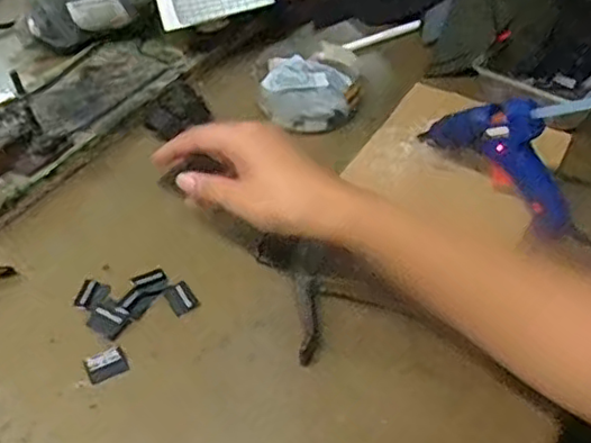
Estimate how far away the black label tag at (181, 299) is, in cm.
48.9
